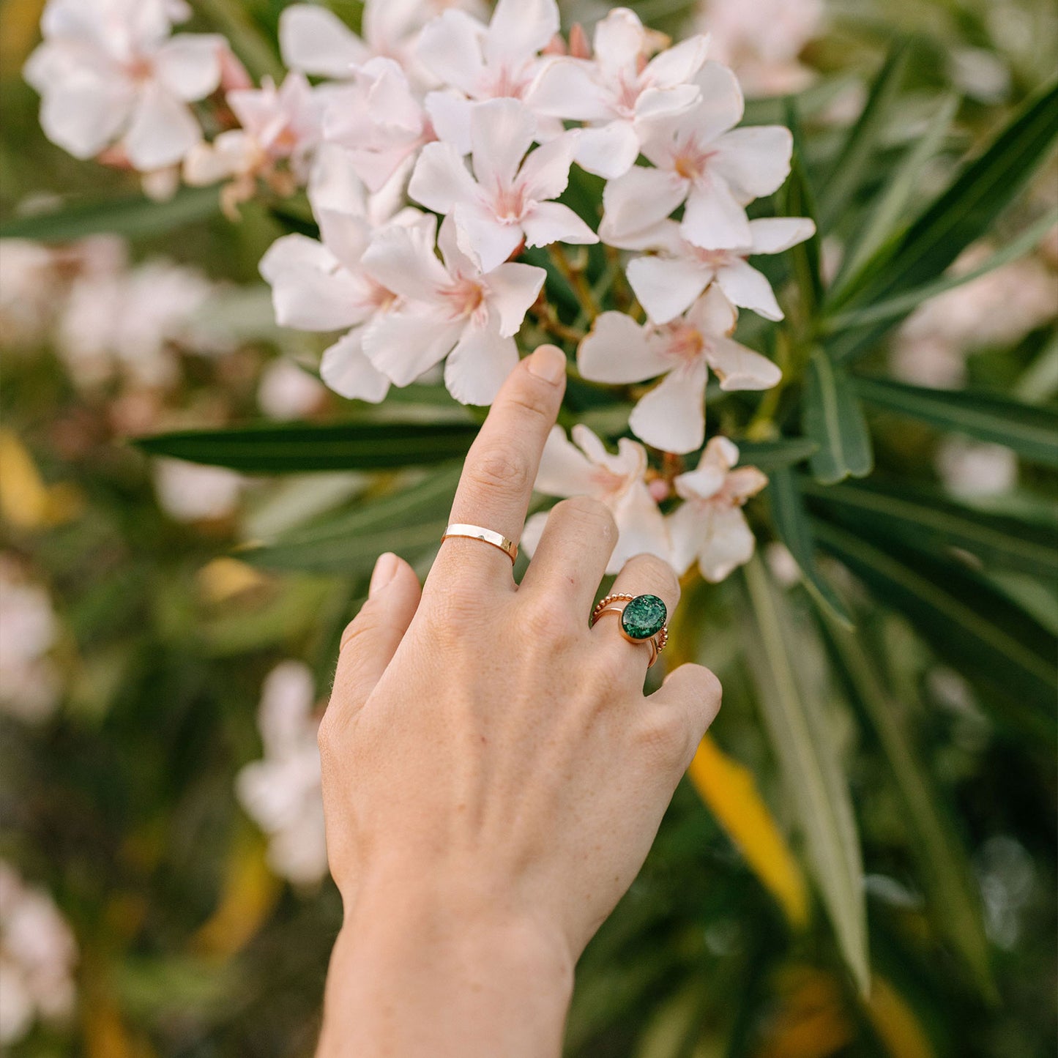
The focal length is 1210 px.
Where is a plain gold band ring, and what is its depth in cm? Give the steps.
Pixel: (484, 537)
Opposite edges: (447, 527), (518, 549)
Size in pixels = sqrt((518 - 447)**2 + (549 - 527)**2) = 74 px
Actual size ~ 1.8 cm
Distance from the camera = focal length * actual size / size in pixels = 1210 * 1.8 / 74 = 29.4 cm
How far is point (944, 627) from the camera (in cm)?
42.0
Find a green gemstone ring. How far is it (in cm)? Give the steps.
Pixel: (638, 619)
Opposite edges: (605, 598), (668, 639)
Size in pixels = sqrt((668 - 605)**2 + (639 - 598)**2) = 75 px
Actual size ~ 1.9 cm
Distance from the camera = focal length * actual size / size in pixels = 1210 * 1.9 / 75 = 30.7 cm
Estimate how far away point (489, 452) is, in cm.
30.3
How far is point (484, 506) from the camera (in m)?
0.302
